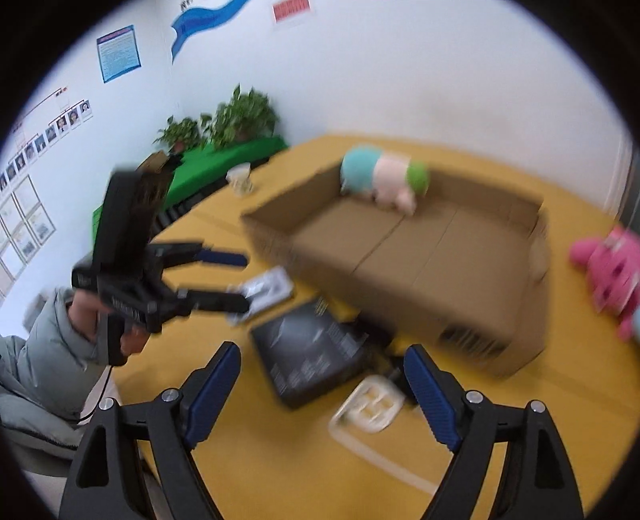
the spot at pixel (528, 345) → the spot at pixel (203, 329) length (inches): 15
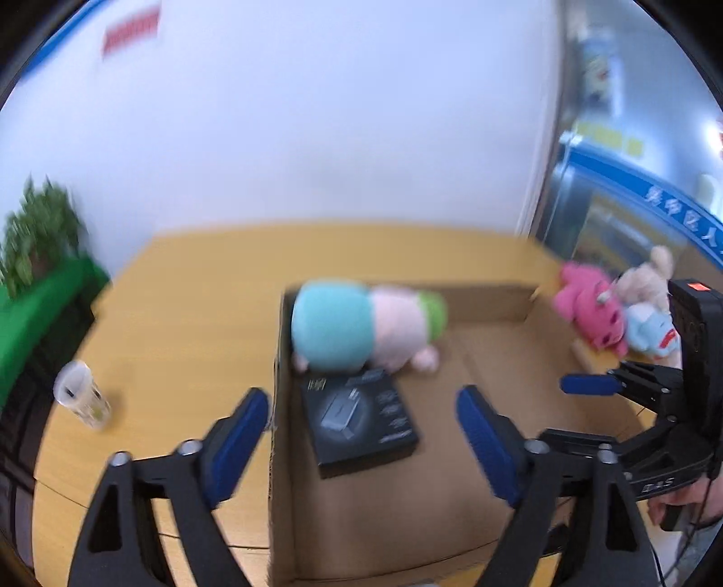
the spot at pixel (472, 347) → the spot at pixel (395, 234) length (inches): 18
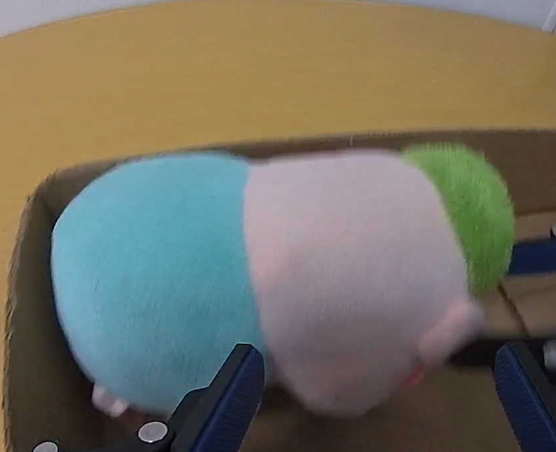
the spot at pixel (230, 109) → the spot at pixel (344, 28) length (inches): 9
